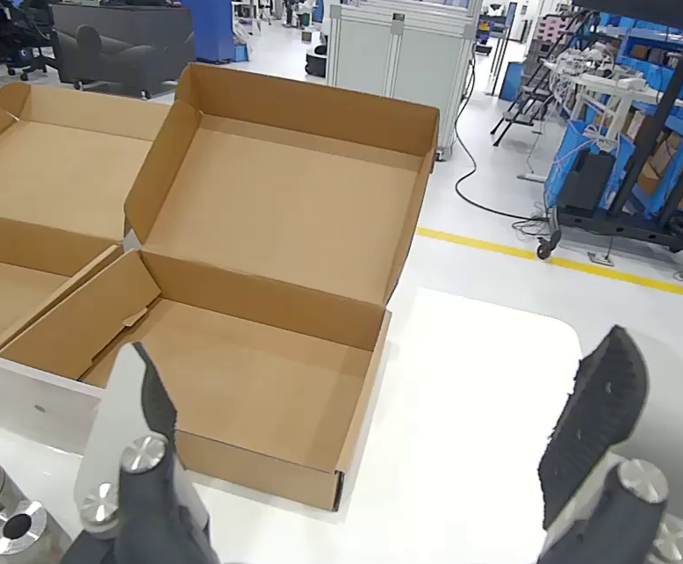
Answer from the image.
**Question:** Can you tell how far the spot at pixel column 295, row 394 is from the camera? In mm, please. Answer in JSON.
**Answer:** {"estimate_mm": 443}

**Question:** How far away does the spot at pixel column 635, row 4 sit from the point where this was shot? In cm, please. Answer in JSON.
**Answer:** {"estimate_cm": 149.5}

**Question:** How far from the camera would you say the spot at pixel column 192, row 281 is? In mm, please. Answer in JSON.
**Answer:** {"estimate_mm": 519}

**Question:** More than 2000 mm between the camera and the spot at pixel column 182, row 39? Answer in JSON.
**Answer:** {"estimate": true}

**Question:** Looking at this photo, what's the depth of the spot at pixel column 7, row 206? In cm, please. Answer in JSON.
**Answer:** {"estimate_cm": 57.2}

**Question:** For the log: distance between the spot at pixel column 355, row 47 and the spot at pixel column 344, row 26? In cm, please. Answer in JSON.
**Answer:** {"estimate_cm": 12.6}

